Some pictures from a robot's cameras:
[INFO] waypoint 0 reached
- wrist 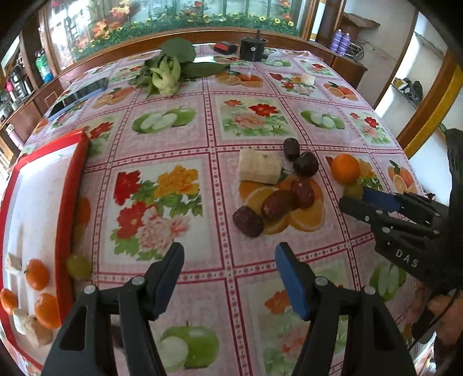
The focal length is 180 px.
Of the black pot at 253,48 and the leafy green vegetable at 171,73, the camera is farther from the black pot.
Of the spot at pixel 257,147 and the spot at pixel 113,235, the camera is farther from the spot at pixel 257,147.
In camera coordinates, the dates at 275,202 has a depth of 143 mm.
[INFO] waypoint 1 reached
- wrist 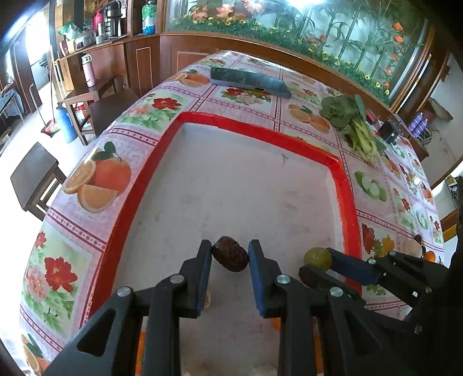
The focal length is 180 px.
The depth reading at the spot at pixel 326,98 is 322 mm.
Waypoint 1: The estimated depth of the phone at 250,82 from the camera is 285 mm.
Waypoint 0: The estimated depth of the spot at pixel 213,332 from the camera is 106 mm.
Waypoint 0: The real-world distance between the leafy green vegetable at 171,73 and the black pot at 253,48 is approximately 231 mm.
